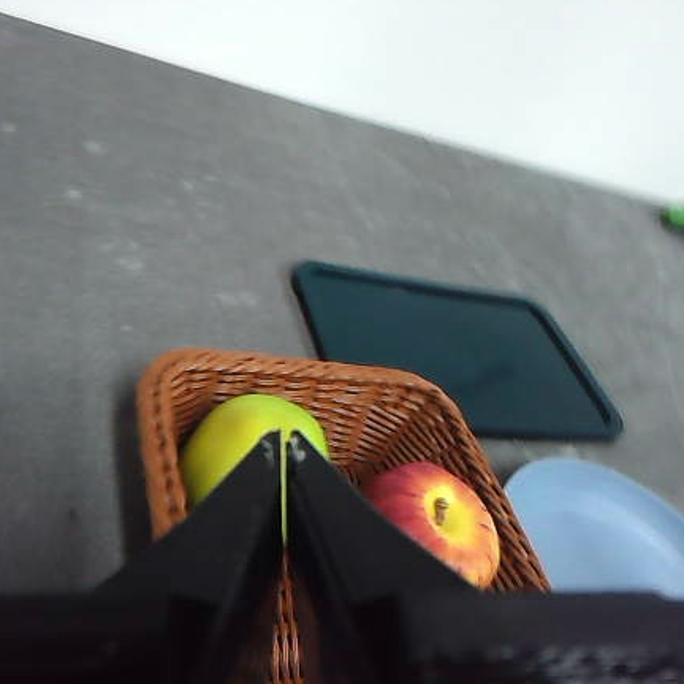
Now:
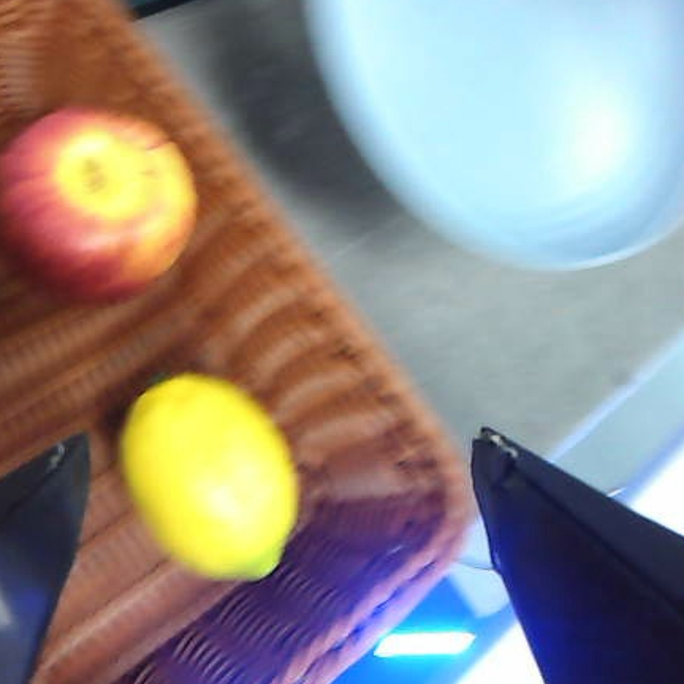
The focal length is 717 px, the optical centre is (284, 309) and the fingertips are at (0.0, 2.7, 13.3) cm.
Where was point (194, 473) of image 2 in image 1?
out of view
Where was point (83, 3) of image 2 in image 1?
[445, 407]
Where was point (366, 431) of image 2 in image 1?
out of view
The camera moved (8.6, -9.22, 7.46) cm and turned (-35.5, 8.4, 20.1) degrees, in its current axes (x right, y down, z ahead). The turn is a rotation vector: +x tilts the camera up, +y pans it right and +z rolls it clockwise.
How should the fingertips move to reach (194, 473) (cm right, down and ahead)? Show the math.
Same point in image 1: out of view, so can't triangulate
Estimated depth ~ 25.0 cm
Right of the camera = (x - centre x) * depth / focal length = (194 - 284) * 25.0 / 717 = -3.1 cm
Down from the camera = (y - centre y) * depth / focal length = (473 - 309) * 25.0 / 717 = 5.7 cm
Offset = (right, down, depth) - fingertips = (-3.1, 5.7, 25.0) - (0.0, 2.7, 13.3) = (-3.1, 3.0, 11.7) cm
If I closed now, would that point be between the fingertips? no
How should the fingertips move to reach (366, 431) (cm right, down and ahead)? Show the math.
Same point in image 1: out of view, so can't triangulate
Estimated depth ~ 29.3 cm
Right of the camera = (x - centre x) * depth / focal length = (366 - 284) * 29.3 / 717 = 3.4 cm
Down from the camera = (y - centre y) * depth / focal length = (431 - 309) * 29.3 / 717 = 5.0 cm
Offset = (right, down, depth) - fingertips = (3.4, 5.0, 29.3) - (0.0, 2.7, 13.3) = (3.4, 2.3, 16.0) cm
If I closed now, would that point be between the fingertips? no
